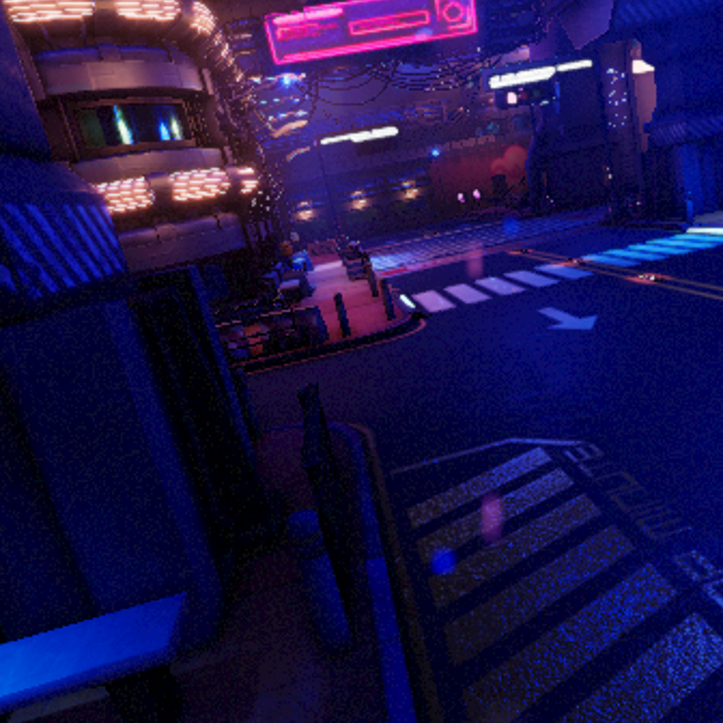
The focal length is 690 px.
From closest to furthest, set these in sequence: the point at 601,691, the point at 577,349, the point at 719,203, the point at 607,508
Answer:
the point at 601,691 < the point at 607,508 < the point at 577,349 < the point at 719,203

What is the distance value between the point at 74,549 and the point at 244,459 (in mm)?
2173

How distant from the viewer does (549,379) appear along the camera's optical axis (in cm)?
1053

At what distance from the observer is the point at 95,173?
1972 centimetres

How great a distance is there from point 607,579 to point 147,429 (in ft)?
12.1

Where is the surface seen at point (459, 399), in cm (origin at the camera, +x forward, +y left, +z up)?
(1073, -159, -59)

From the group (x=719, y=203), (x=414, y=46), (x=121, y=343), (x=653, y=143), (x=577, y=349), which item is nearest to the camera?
(x=121, y=343)

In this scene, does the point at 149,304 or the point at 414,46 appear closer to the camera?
the point at 149,304

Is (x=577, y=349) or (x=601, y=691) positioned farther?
(x=577, y=349)

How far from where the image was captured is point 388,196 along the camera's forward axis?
6636cm

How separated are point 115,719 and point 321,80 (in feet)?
140

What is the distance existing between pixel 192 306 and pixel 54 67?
13812 mm

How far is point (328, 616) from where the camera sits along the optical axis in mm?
4970

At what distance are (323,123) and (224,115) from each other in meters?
39.5

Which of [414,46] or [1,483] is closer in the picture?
[1,483]

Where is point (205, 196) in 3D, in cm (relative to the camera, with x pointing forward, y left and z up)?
(2091, 425, 472)

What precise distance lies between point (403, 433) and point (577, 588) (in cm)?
477

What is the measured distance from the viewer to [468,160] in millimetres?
65905

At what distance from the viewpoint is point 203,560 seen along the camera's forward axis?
588 centimetres

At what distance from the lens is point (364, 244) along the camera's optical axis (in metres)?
53.4

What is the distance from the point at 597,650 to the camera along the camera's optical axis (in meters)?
4.52

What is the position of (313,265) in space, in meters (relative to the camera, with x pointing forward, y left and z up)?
(40.80, 2.45, 5.51)

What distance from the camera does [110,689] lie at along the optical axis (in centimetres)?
450
